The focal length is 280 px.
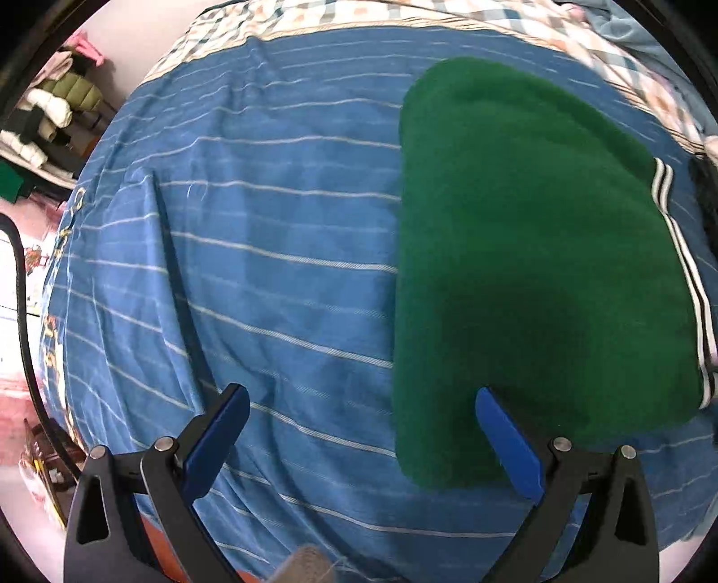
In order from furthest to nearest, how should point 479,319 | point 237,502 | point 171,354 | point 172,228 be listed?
1. point 172,228
2. point 171,354
3. point 237,502
4. point 479,319

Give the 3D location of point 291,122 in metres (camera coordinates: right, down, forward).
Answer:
(-0.075, -0.196, 0.243)

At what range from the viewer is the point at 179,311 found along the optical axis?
8.36 inches

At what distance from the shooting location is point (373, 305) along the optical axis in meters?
0.187

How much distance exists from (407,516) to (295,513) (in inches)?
3.18

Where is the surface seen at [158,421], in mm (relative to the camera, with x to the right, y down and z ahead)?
(-197, 115, 193)

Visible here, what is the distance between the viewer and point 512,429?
72mm

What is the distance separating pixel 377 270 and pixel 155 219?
0.902ft

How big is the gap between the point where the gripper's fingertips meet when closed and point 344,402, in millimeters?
57

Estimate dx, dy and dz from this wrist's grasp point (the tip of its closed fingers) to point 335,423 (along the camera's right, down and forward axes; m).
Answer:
(-0.017, 0.047, 0.042)

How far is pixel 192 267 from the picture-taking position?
0.222 m

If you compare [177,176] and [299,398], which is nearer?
[299,398]

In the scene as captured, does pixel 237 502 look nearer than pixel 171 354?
Yes

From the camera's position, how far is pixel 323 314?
0.193 metres

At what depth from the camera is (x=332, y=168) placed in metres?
0.218

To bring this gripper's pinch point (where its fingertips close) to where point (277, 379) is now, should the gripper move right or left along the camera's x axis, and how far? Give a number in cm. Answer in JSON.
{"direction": "left", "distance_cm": 6.1}

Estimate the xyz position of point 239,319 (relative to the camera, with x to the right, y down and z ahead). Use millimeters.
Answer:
(-97, 13, 203)

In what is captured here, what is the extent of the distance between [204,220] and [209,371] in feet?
0.483

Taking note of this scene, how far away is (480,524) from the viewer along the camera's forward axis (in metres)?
0.132

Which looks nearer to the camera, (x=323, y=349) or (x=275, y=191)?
(x=323, y=349)

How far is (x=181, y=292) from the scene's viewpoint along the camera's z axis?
0.217m

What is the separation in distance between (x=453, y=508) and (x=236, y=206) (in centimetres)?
30.6

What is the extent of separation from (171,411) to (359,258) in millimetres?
217

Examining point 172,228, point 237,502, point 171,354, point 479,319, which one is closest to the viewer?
point 479,319

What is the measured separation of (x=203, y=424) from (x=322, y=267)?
14.3cm

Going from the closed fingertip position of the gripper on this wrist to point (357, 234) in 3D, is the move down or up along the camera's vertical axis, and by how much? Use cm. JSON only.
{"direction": "up", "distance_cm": 8.6}

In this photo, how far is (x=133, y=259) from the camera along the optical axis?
25.3cm
